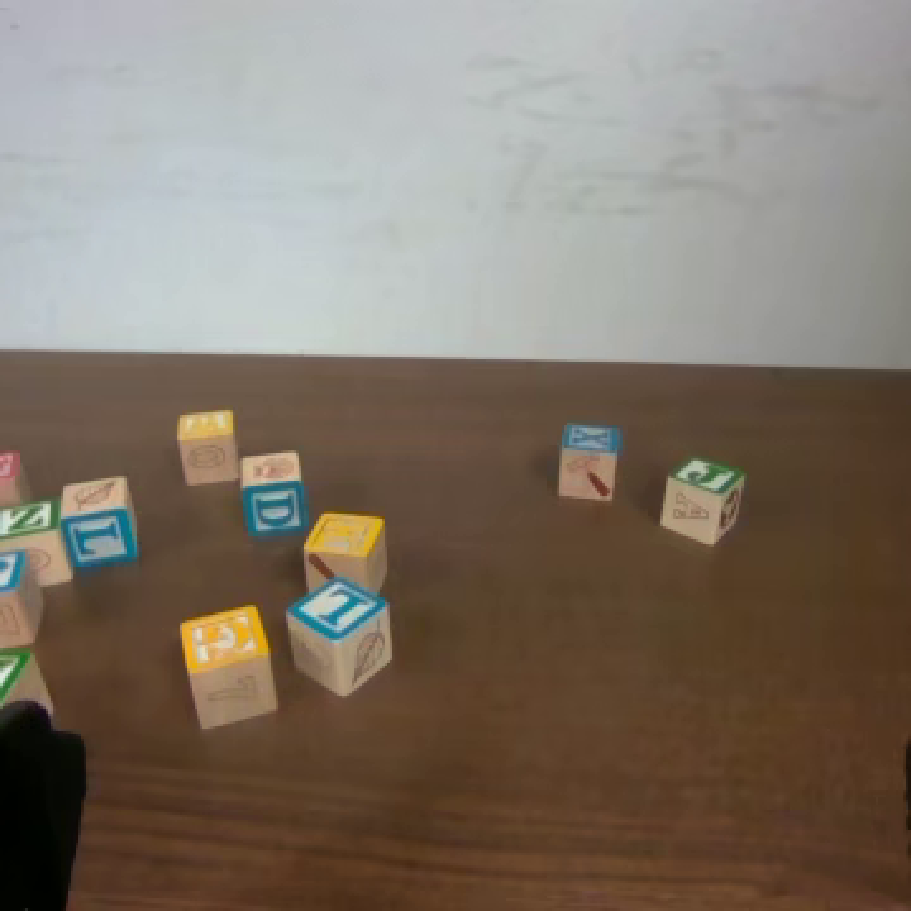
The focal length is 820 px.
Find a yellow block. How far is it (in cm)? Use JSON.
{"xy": [221, 636], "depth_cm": 32.3}
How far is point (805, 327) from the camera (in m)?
0.62
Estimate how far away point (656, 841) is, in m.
0.28
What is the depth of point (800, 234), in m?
0.59
